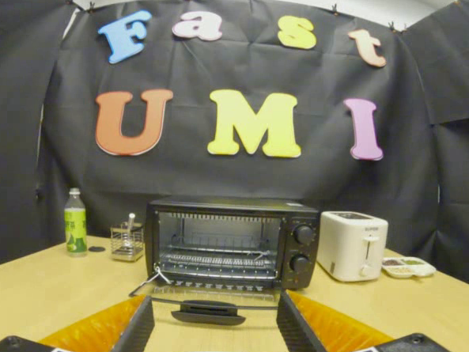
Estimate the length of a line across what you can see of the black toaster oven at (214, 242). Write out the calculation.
Actual size ≈ 32.8 cm
Edge pixels: (144, 239), (317, 247)
Apparent size = √((317 - 144)² + (247 - 239)²) = 173 px
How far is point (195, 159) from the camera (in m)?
0.899
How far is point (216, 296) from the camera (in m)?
0.469
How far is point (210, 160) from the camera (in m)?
0.901
